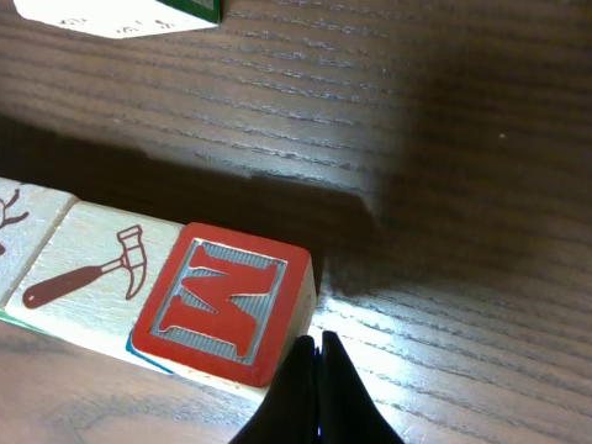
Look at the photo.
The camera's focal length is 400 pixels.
Measured from the camera, the point at column 283, row 179 is 10cm away.
Seen from the camera, of the point at column 61, row 370 and the point at column 40, row 127 the further one is the point at column 61, row 370.
The depth of the point at column 569, row 360 is 10cm.
The straight-line distance between the point at column 77, row 133 and the point at column 569, row 360 is 15cm.
Measured from the camera, the point at column 329, row 40 is 9cm away.
The actual distance between the point at column 283, row 179 and the point at column 40, row 127 is close to 8cm.
From where the picture was taken, the point at column 77, row 133 is about 12cm away.
The straight-line distance between the point at column 61, row 370 and the point at column 329, row 40 is 15cm.
